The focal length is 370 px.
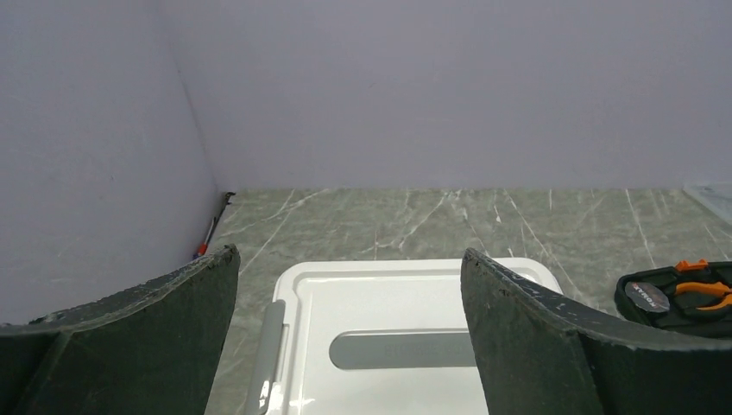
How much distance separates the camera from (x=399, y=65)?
0.593 m

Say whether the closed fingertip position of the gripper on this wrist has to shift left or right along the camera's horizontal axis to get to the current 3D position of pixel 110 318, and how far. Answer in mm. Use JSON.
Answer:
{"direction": "left", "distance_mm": 46}

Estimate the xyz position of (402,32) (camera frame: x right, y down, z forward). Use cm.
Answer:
(5.7, -26.8, 56.1)

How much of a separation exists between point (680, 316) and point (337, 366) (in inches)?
18.99

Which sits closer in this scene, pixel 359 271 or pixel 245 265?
pixel 359 271

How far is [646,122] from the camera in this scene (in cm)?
64.8

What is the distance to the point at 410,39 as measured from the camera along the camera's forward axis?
56.7 centimetres

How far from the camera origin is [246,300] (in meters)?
0.552

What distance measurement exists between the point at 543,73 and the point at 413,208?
1.017 feet

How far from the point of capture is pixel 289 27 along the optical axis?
55.9cm

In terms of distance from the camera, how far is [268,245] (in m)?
0.634

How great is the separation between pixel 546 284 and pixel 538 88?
0.380 meters

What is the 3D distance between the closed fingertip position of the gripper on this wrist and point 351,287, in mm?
235

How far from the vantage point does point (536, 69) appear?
0.593 m

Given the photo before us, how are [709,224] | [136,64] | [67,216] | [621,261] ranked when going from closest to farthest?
[67,216] → [136,64] → [621,261] → [709,224]

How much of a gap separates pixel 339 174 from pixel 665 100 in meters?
0.580

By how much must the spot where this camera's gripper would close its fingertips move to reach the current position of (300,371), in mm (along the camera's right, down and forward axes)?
(-48, 118, 163)

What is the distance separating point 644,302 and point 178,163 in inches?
28.22

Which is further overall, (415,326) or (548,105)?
(548,105)

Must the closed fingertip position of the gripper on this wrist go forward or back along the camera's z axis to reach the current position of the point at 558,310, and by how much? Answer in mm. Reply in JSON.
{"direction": "back", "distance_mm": 65}

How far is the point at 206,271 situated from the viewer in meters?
0.117

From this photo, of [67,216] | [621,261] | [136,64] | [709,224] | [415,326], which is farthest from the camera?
[709,224]

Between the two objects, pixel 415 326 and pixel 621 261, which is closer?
pixel 415 326

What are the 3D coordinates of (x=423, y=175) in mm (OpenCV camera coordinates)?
(114, -68, 730)

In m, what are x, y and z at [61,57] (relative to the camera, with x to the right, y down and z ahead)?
(-0.306, -0.154, 0.372)

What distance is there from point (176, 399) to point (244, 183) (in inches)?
27.16

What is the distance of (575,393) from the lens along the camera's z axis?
68 millimetres
